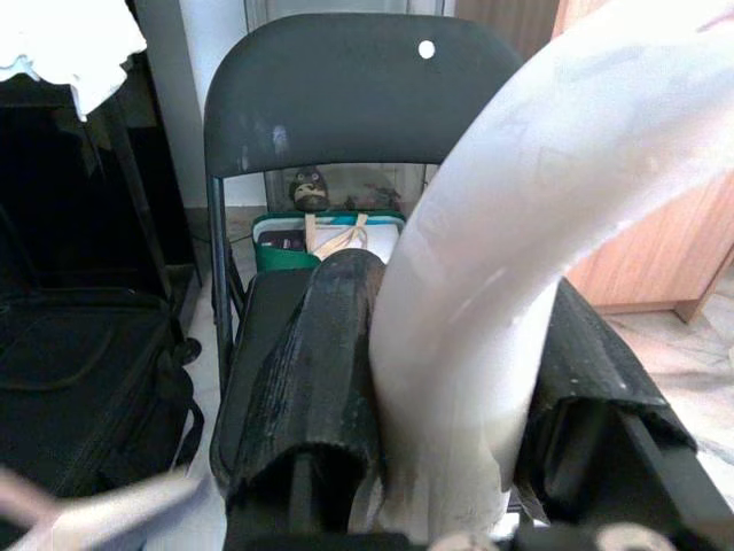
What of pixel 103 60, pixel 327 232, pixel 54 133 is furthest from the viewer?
pixel 327 232

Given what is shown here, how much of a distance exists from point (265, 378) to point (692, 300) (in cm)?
133.3

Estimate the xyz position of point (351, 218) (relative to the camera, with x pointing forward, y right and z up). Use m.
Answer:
(1.089, -0.042, 0.114)

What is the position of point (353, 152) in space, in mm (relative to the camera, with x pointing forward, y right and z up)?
(581, -20, 144)

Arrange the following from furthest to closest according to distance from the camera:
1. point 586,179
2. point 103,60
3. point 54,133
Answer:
point 54,133
point 103,60
point 586,179

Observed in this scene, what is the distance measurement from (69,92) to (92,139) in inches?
6.51

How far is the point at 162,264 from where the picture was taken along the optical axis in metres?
0.938

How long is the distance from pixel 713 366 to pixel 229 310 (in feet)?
3.527

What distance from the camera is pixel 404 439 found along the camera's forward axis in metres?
0.062

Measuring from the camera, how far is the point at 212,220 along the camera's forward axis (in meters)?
0.584

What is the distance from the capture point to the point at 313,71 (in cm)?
56.0

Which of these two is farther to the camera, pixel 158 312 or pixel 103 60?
pixel 158 312

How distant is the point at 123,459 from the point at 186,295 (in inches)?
17.29

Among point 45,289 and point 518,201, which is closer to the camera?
point 518,201

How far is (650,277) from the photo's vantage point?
1071 mm

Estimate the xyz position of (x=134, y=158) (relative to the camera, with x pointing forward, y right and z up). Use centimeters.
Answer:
(83.1, -42.1, 19.4)

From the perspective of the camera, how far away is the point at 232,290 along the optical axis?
2.058ft

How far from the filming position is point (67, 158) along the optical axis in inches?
31.57

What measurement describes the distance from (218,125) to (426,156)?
10.09 inches

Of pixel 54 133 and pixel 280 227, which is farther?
pixel 280 227

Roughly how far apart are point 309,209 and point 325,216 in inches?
5.40

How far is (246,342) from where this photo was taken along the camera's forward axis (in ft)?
1.925

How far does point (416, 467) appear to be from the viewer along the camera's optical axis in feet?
0.207
